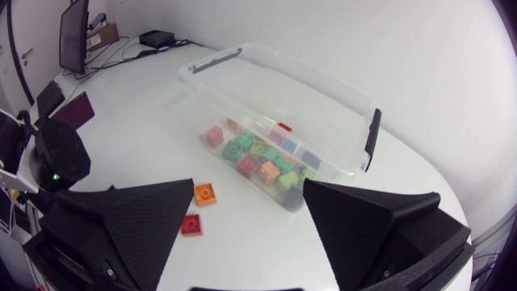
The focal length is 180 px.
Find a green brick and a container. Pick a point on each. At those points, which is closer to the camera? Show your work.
Green brick: pixel (232, 149), depth ≈ 29.8 cm
Container: pixel (286, 121), depth ≈ 38.9 cm
Comparison: 29.8 < 38.9
Answer: green brick
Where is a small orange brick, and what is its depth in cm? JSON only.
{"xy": [203, 191], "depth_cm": 29.3}
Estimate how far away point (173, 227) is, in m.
0.075
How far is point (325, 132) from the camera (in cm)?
34.1
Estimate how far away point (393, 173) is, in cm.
36.4
